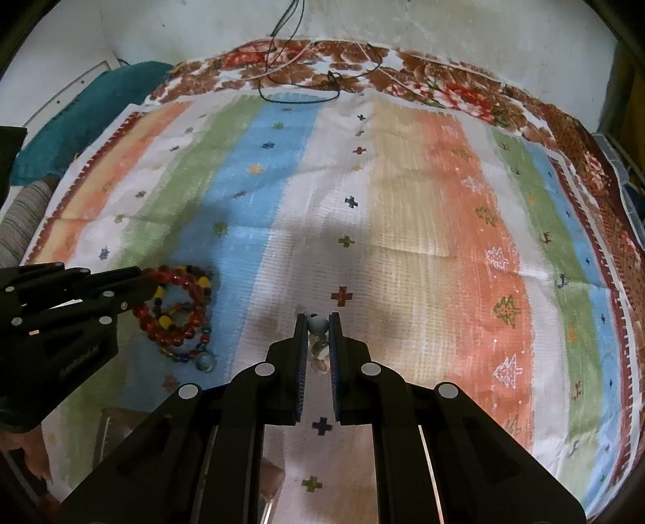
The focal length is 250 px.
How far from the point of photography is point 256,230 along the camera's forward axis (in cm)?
26.3

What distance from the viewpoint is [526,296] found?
0.732 feet

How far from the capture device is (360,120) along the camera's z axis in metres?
0.388

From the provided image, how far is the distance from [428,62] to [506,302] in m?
0.701

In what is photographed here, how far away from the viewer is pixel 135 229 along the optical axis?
0.269 metres

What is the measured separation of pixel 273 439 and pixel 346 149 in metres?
0.367

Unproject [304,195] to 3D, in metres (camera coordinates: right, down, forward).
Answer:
(-0.020, -0.080, 0.287)

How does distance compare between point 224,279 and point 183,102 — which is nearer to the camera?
point 224,279

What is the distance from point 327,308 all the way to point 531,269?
278mm

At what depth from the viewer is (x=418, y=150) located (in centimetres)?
35.2

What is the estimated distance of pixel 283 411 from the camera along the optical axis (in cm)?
6.5

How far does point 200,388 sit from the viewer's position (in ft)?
0.212

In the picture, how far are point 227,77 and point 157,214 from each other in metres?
0.530

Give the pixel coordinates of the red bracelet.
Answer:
[177, 315]

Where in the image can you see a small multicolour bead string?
[190, 355]

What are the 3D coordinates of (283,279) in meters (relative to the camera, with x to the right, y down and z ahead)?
(-0.036, 0.015, 0.234)

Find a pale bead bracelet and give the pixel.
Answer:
(317, 325)

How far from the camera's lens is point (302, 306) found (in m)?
0.220

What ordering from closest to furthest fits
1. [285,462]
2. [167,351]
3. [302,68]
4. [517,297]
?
[285,462] < [167,351] < [517,297] < [302,68]

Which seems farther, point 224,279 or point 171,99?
point 171,99
